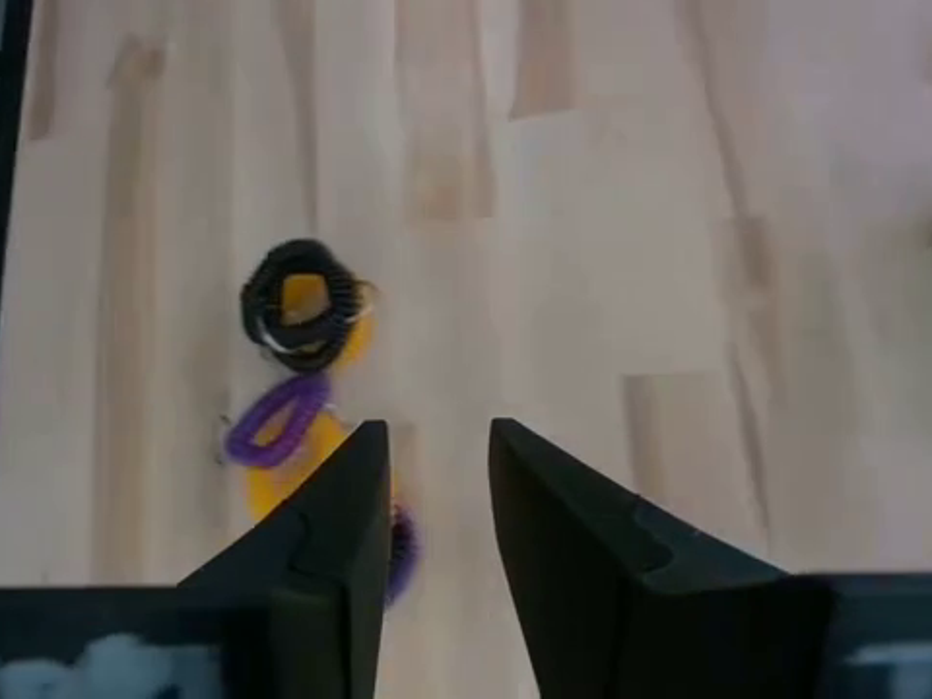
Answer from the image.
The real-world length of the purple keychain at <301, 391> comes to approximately 54 mm.
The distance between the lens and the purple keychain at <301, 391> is 286 mm.
